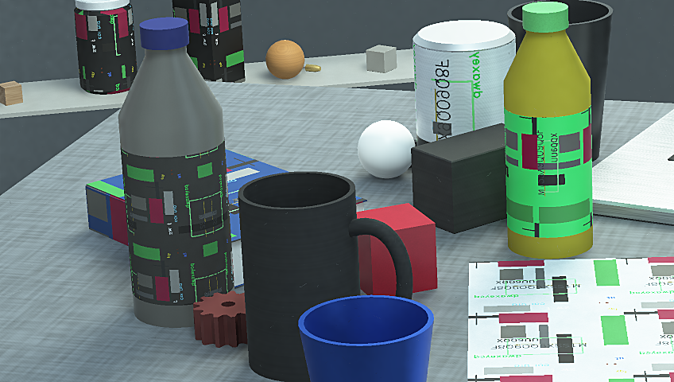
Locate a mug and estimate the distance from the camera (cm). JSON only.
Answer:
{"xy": [302, 260], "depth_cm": 139.1}

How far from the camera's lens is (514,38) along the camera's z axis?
172.0cm

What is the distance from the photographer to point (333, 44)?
565.6cm

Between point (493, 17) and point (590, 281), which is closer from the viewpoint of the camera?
point (590, 281)

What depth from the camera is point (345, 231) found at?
1.40 metres

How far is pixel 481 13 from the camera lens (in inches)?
231.05

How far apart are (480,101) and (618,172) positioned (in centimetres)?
11.2

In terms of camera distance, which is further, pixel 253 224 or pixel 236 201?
pixel 236 201

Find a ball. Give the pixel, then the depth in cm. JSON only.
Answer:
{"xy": [385, 149], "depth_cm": 174.2}

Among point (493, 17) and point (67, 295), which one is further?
point (493, 17)

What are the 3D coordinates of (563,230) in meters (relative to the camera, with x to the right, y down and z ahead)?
(0.150, 0.026, 1.585)

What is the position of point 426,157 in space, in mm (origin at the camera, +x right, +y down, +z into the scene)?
(62, -23, 1651)

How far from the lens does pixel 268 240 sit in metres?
1.39

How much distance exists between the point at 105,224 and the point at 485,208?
266mm

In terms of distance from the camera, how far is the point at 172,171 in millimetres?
1474

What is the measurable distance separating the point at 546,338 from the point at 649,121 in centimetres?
44.9

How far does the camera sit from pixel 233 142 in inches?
73.60

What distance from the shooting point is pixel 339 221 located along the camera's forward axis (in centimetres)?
139.4

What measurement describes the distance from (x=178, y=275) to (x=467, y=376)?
0.20 m
